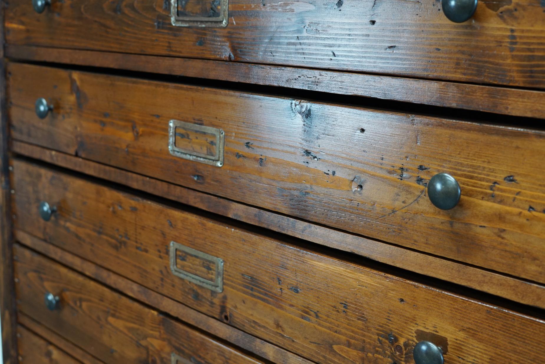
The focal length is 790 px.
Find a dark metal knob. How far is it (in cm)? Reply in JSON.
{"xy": [443, 191], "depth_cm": 62.6}
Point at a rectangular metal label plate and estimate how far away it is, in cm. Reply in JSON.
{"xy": [196, 142], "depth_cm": 77.8}
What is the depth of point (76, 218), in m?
0.932
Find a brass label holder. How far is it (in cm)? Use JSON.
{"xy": [194, 276], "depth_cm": 80.7}
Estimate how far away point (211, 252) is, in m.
0.792
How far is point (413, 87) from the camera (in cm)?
63.8
